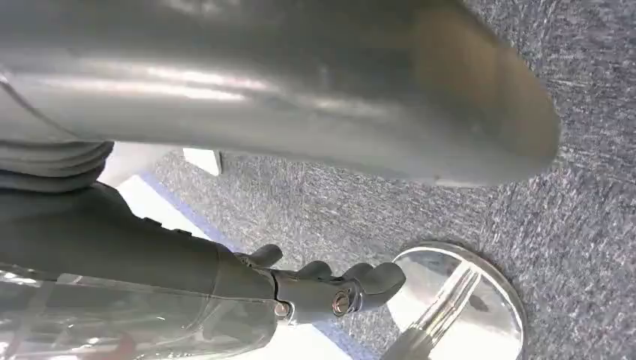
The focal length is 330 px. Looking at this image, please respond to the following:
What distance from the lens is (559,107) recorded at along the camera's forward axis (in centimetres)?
44.6

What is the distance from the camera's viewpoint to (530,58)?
0.450 metres

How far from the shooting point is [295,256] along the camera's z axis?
3.282 feet
